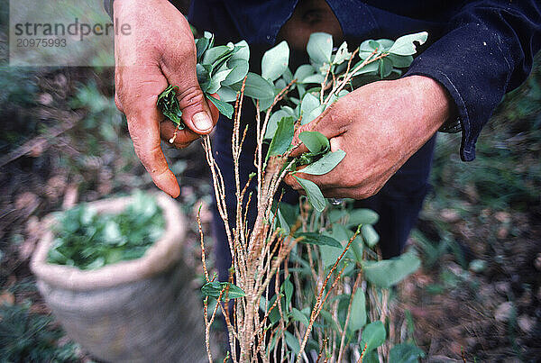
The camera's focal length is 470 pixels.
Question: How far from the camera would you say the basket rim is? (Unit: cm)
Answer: about 100.0 centimeters

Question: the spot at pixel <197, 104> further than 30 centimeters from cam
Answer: yes

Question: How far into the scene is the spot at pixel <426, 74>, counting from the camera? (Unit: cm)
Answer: about 59.6 centimeters

